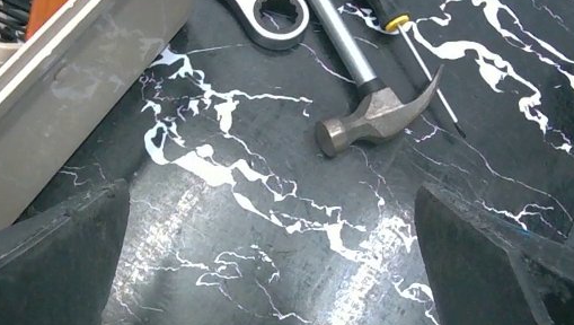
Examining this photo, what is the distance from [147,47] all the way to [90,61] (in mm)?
52

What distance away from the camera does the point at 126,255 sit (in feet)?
0.751

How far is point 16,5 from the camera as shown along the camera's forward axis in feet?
0.788

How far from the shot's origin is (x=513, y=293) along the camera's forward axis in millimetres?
91

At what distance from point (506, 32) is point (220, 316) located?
0.241 meters

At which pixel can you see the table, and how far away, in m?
(271, 199), 0.248 m

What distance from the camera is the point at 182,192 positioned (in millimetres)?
242

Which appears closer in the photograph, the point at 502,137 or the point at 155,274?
the point at 155,274

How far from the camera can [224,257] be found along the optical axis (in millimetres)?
236

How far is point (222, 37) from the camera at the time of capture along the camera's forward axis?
0.270 meters

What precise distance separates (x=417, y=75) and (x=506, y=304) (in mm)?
209

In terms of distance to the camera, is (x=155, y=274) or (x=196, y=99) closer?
(x=155, y=274)

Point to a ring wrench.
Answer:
(265, 6)

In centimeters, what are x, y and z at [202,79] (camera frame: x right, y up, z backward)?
(-4.6, 4.5, -26.1)

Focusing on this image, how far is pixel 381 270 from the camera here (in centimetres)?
24.7

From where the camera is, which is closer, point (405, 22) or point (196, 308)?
point (196, 308)

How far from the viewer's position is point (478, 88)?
0.946 feet

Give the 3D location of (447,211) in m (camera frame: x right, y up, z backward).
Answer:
(0.040, -0.012, -0.125)

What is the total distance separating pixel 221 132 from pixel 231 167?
0.020 m
